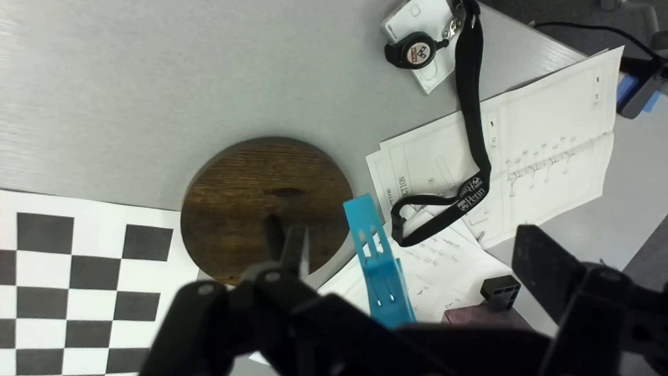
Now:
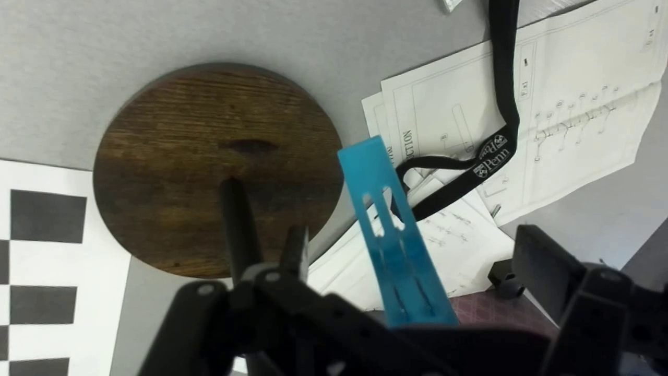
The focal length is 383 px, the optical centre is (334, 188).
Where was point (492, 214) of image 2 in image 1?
[478, 239]
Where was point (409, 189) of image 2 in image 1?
[406, 220]
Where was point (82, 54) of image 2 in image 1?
[179, 137]
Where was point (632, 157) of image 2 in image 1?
[599, 191]
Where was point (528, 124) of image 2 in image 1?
[500, 168]
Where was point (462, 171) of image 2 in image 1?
[447, 206]
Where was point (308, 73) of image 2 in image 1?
[326, 140]
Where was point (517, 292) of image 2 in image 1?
[507, 306]
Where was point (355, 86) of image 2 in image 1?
[360, 147]
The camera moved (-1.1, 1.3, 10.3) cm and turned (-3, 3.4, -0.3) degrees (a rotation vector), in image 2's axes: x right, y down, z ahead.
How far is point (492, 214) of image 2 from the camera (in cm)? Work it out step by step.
Match in image 1: (478, 239)
Lens distortion: small
Corrected for the turn = (478, 239) rotated by (3, -3.4, 0.3) degrees = (452, 219)
Shift in x = 452 - 492 = -40 px
Pixels from centre = 452 - 334 = 118 px
Depth = (focal length * move right - pixels from centre * move ahead) / shift = (383 * (-1.1) - 118 * 10.3) / (-40) = (-421.3 - 1215.4) / (-40) = -1636.7 / (-40) = 40.9 cm
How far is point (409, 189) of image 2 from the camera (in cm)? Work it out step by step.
Match in image 1: (406, 220)
Lens distortion: small
Corrected for the turn = (406, 220) rotated by (3, -3.4, 0.3) degrees = (382, 200)
Shift in x = 382 - 409 = -27 px
Pixels from centre = 382 - 334 = 48 px
Depth = (focal length * move right - pixels from centre * move ahead) / shift = (383 * (-1.1) - 48 * 10.3) / (-27) = (-421.3 - 494.4) / (-27) = -915.7 / (-27) = 33.9 cm
